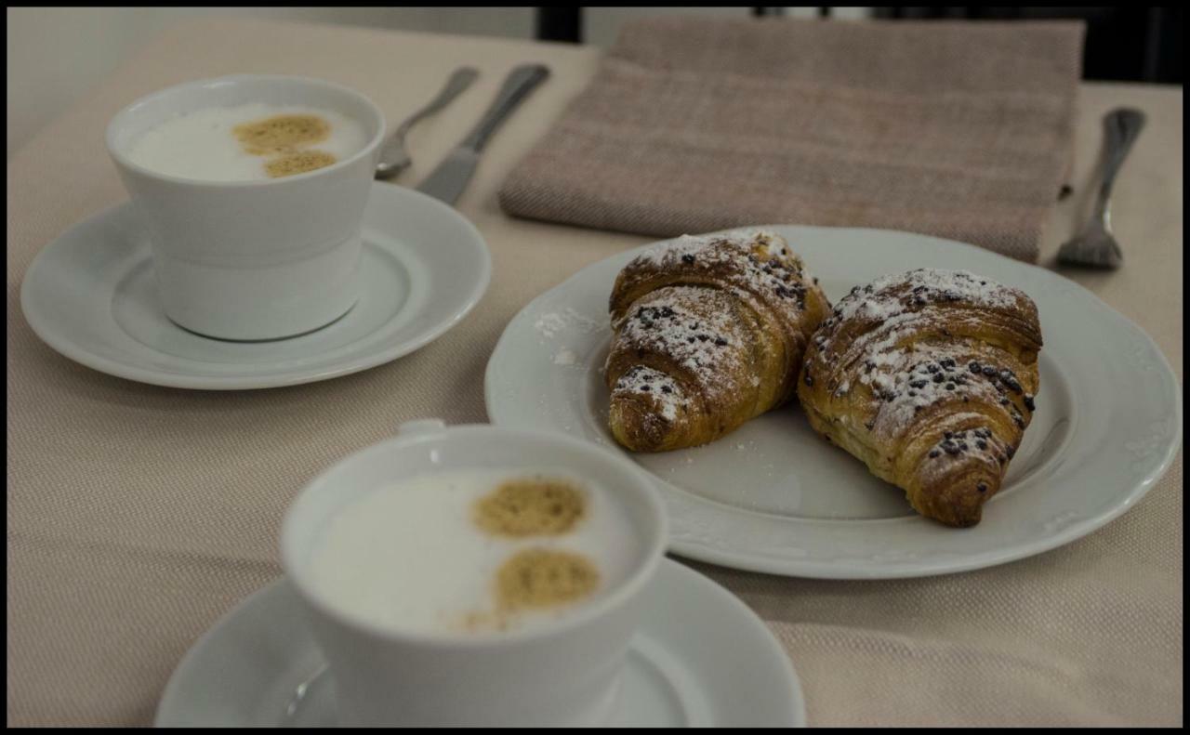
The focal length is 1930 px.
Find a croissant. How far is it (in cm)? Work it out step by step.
Pixel: (929, 386)
Endpoints: (888, 276), (976, 521)
Apparent size = sqrt((976 - 888)**2 + (521 - 276)**2) = 260 px
Real size ~ 8.6 cm
Distance = focal length * real size / apparent size = 1930 * 8.6 / 260 = 63.8 cm
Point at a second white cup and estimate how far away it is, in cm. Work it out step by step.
Pixel: (470, 661)
Endpoints: (292, 582), (638, 603)
Apparent size = sqrt((638 - 292)**2 + (603 - 582)**2) = 347 px
Real size ~ 8.8 cm
Distance = focal length * real size / apparent size = 1930 * 8.8 / 347 = 48.9 cm
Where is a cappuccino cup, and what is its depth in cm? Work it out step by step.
Pixel: (474, 577)
Endpoints: (296, 584), (655, 566)
Apparent size = sqrt((655 - 296)**2 + (584 - 566)**2) = 359 px
Real size ~ 9.3 cm
Distance = focal length * real size / apparent size = 1930 * 9.3 / 359 = 50.0 cm
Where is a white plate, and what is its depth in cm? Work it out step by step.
Pixel: (833, 488)
Endpoints: (491, 412), (1176, 440)
Apparent size = sqrt((1176 - 491)**2 + (440 - 412)**2) = 686 px
Real size ~ 22.9 cm
Distance = focal length * real size / apparent size = 1930 * 22.9 / 686 = 64.4 cm
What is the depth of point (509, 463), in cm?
53.0
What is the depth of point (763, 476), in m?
0.637
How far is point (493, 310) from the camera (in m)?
0.759
